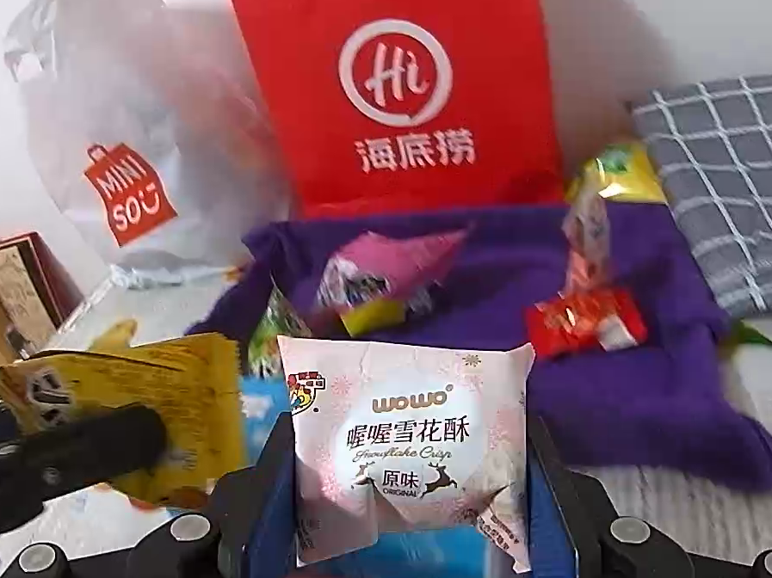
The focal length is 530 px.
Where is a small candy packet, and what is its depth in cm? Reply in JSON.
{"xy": [407, 435], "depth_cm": 9.9}
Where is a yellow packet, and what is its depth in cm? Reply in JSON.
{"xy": [187, 381], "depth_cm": 15.7}
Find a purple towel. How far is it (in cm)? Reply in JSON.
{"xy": [651, 404], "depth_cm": 22.9}
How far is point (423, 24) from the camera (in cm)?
33.9
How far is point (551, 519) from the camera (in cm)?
8.4
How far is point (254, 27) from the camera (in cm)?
36.2
